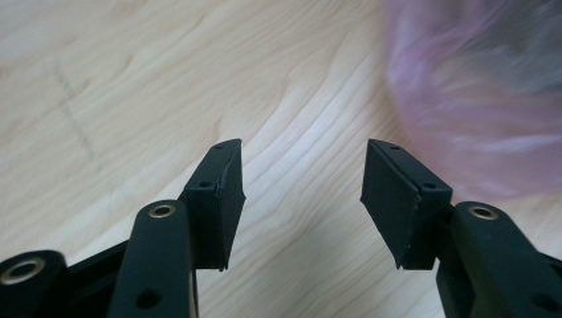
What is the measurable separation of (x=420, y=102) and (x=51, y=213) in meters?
0.210

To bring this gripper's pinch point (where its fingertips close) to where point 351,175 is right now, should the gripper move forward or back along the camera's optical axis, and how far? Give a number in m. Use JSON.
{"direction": "forward", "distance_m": 0.034}

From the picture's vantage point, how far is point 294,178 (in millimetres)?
147

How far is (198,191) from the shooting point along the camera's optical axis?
0.240 ft

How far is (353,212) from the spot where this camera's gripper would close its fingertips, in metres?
0.042

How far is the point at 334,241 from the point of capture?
0.130 metres

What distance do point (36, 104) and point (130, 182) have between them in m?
0.103

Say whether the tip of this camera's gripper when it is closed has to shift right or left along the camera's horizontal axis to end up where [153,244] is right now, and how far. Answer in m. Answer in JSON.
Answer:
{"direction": "left", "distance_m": 0.036}

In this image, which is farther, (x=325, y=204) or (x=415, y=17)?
(x=415, y=17)

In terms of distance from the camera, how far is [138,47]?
0.214 meters

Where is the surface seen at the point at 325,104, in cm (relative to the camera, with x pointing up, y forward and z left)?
(3.3, 16.9, -2.6)

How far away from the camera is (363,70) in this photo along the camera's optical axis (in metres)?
0.180

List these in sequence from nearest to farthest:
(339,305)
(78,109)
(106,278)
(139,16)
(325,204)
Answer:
1. (106,278)
2. (339,305)
3. (325,204)
4. (78,109)
5. (139,16)

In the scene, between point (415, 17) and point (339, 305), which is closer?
point (339, 305)

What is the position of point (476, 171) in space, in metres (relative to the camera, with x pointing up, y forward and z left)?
(-0.006, 0.141, -0.097)

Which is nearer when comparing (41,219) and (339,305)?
(339,305)

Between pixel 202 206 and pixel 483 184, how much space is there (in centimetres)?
13.4

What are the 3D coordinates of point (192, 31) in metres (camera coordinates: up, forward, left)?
(0.097, 0.217, 0.067)

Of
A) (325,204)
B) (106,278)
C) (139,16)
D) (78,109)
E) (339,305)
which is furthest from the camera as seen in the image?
(139,16)

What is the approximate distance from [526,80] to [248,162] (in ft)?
0.544

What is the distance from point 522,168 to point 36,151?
0.873 feet

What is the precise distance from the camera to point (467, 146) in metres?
0.148

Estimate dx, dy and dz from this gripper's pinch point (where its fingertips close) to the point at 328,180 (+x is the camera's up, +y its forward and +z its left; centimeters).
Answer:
(-0.9, 3.4, -1.4)

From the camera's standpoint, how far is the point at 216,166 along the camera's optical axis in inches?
3.35

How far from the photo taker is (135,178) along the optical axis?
0.155 meters

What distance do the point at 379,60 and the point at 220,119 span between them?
0.107 m

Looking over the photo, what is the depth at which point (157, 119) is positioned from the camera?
174 mm
